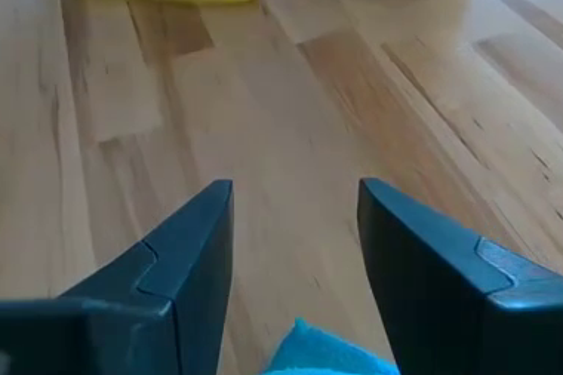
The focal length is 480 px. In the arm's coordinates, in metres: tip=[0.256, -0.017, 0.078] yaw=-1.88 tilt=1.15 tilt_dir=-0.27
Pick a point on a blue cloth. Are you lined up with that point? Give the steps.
Blue cloth: at (314, 357)
Spot straight below the gripper: (309, 326)
Gap right in the image ≈ 0.002 m
Gap up in the image ≈ -0.009 m
Image right, in the arm's axes = (cos(yaw), sin(yaw)) = (cos(-1.88), sin(-1.88)) = (-0.304, -0.953)
Image up, in the arm's axes = (-sin(yaw), cos(yaw)) = (0.953, -0.304)
Move = gap right × image right + gap up × image up = 0.002 × (-0.304, -0.953) + (-0.009) × (0.953, -0.304) = (-0.009, 0.001) m
Goal = tip + move = (0.256, -0.017) + (-0.009, 0.001) = (0.247, -0.016) m
Length of the move = √((-0.009)² + 0.001²) = 0.009 m
Lined up (within 0.02 m)? 0.009 < 0.02, so yes
